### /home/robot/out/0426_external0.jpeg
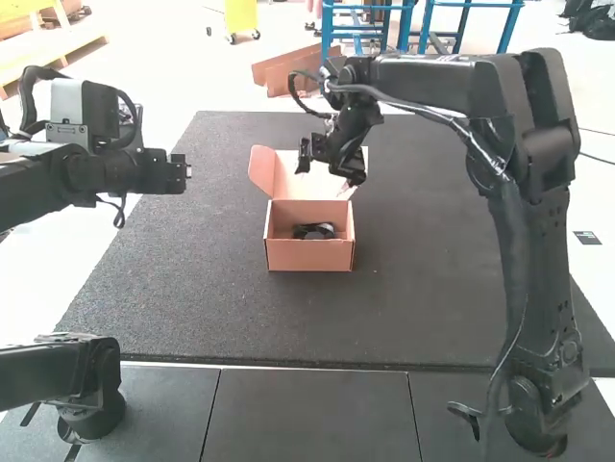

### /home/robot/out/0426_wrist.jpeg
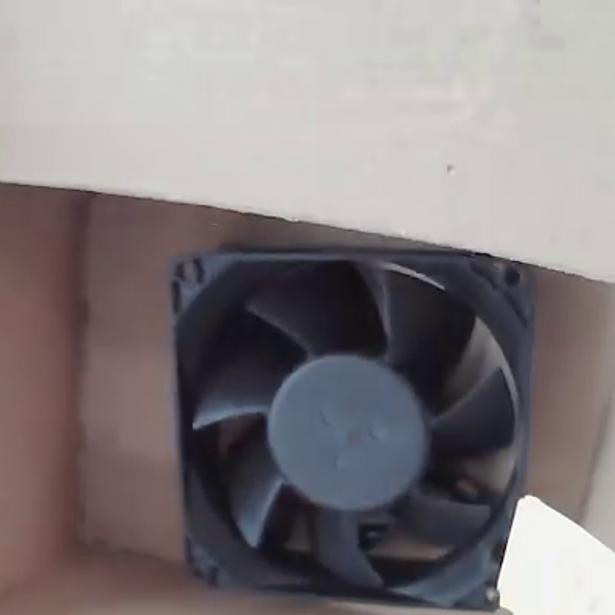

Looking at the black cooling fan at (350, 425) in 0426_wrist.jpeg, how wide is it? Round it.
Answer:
About 9 cm.
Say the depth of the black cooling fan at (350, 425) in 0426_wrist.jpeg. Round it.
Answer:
About 22 cm.
